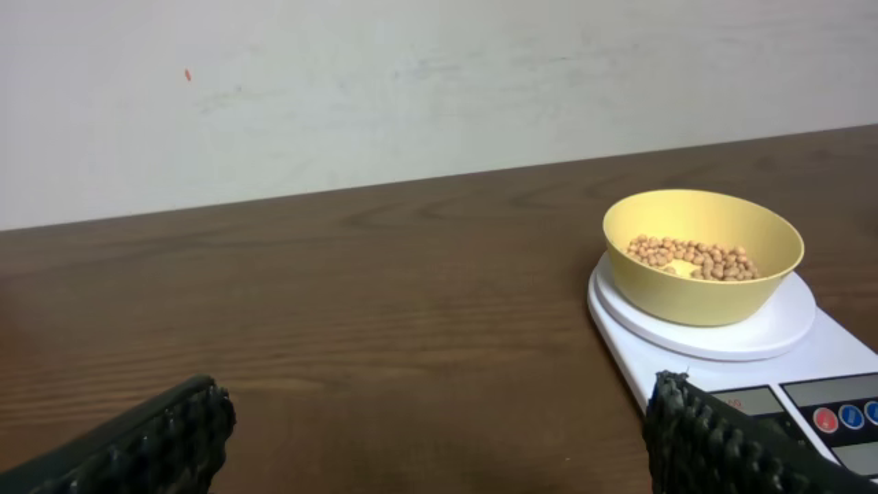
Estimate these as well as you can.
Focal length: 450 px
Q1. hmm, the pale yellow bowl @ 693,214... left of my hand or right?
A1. right

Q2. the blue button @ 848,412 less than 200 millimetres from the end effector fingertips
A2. No

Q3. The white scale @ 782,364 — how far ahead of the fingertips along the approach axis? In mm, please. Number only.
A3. 131

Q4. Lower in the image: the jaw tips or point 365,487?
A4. Point 365,487

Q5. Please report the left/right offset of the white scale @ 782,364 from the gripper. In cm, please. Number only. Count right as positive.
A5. 19.9

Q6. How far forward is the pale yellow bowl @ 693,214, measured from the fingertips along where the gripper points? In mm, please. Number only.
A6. 240

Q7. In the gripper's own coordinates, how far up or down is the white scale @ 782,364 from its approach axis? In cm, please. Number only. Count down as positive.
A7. 10.3

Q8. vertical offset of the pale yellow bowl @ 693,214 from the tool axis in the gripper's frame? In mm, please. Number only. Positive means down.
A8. 53

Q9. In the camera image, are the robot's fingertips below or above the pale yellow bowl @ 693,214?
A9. Below

